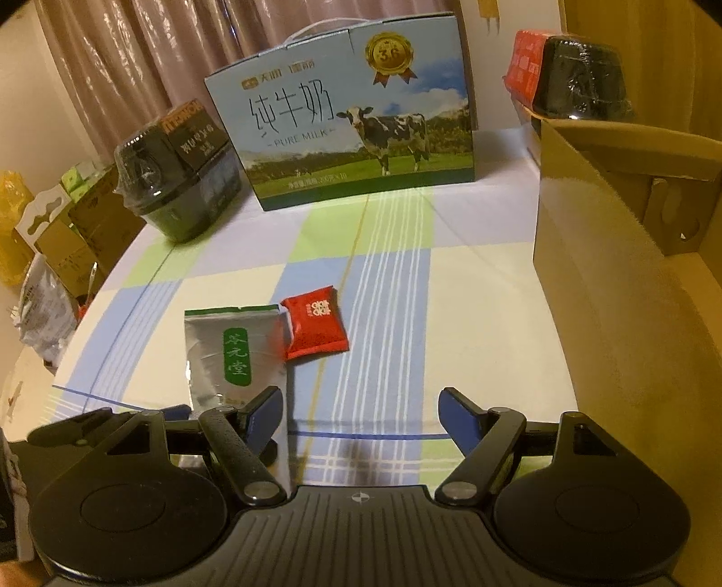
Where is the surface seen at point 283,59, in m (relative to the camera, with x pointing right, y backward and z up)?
(-0.077, -0.264, 0.255)

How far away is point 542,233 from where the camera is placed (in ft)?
0.724

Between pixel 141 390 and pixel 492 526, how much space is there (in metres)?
0.332

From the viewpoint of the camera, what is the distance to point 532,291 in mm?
245

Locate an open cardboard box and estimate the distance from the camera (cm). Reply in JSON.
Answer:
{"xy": [608, 294], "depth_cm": 12.6}

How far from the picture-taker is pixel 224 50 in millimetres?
915

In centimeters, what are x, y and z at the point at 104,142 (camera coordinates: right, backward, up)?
(-134.0, -122.0, 89.3)

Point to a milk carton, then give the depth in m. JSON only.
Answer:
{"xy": [342, 126], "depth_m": 0.322}

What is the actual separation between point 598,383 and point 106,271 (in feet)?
4.062

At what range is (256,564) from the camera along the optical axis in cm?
3.8

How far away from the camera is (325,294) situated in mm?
274

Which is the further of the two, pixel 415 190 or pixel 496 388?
pixel 415 190

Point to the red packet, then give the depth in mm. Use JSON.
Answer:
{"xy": [315, 329], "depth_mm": 256}

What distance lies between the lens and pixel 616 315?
4.76 inches

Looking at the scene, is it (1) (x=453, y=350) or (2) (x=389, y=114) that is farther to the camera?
(2) (x=389, y=114)

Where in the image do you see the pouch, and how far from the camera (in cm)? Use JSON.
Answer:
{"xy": [235, 352], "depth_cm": 22.3}

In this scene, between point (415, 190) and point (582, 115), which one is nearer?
point (582, 115)

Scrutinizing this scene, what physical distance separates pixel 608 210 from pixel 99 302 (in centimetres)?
58.6

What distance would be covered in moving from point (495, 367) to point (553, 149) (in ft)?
0.482

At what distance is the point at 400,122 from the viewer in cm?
31.2

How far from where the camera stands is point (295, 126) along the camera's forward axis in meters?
0.325
